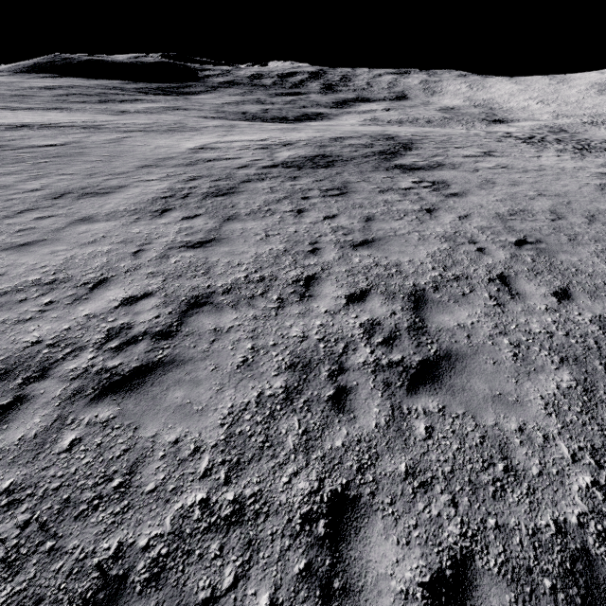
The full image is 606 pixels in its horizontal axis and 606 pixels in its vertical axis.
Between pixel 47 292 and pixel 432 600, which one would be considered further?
pixel 47 292

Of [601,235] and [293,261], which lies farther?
[601,235]

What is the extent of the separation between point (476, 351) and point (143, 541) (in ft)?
15.7

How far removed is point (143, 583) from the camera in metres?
2.54

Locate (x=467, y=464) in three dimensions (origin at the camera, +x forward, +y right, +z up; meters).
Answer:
(3.37, 1.82, -1.79)

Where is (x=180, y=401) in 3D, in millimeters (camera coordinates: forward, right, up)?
(3873, -1567, -1265)

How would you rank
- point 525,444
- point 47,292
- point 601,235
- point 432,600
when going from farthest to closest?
1. point 601,235
2. point 47,292
3. point 525,444
4. point 432,600

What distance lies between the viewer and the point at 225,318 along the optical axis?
5.18 m

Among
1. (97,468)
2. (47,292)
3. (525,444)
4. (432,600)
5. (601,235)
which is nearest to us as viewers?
(432,600)

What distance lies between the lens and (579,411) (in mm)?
3922

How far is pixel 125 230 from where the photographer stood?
8.03 meters

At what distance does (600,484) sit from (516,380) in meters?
1.36

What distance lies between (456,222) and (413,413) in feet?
23.4

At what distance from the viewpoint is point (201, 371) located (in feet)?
14.0

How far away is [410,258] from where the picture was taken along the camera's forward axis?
7078 millimetres

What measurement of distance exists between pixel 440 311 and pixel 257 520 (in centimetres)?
434

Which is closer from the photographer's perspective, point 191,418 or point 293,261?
point 191,418

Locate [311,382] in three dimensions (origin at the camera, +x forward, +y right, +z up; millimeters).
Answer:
(4164, 111, -1087)

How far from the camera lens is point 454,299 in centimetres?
579

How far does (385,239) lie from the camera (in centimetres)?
788

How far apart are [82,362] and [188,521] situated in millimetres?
2815

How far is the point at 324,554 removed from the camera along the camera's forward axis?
2.72 m

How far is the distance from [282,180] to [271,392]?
10420 millimetres
